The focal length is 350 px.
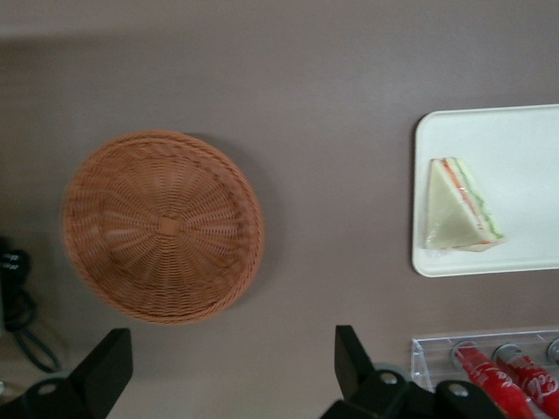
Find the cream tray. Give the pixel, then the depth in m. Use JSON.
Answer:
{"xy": [530, 153], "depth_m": 0.535}

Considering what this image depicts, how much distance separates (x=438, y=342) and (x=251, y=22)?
0.605 metres

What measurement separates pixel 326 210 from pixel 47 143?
442mm

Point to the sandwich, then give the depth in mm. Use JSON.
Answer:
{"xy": [459, 216], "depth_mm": 552}

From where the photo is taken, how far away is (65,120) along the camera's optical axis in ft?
1.716

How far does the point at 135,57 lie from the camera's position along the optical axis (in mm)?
504

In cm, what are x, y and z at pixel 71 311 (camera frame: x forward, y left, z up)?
(59.2, 35.6, -17.5)

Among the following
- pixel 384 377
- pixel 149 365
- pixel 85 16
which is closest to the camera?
pixel 384 377

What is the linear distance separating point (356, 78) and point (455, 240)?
30.0 centimetres

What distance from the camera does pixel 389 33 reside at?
0.499 metres

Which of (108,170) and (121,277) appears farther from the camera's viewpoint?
(121,277)

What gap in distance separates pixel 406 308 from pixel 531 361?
0.219 metres

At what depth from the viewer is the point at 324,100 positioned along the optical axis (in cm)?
51.9

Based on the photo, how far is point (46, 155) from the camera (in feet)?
1.752

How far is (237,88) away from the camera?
0.514 m

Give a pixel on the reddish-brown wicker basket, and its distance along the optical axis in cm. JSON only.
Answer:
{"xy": [162, 226], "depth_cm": 55.1}

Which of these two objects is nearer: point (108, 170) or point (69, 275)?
point (108, 170)

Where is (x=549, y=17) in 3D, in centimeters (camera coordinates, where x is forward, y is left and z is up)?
(49.6, -38.5, 27.3)

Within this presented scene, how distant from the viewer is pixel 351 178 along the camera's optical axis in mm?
545

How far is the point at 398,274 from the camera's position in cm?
58.1
